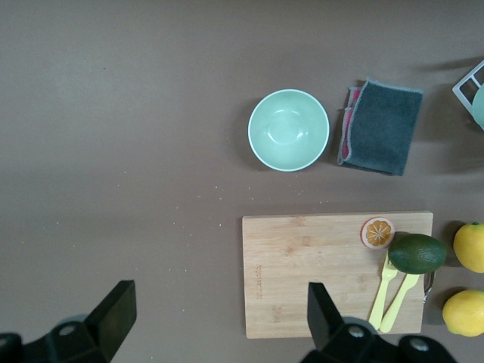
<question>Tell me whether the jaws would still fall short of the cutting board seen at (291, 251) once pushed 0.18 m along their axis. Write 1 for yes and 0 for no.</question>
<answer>1</answer>
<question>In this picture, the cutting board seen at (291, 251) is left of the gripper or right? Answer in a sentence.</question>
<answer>To reach the cutting board seen at (291, 251), the hand has to go right.</answer>
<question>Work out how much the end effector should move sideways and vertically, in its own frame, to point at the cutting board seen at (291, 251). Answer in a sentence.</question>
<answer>It's 0.097 m right and 0.100 m down in the gripper's frame.</answer>
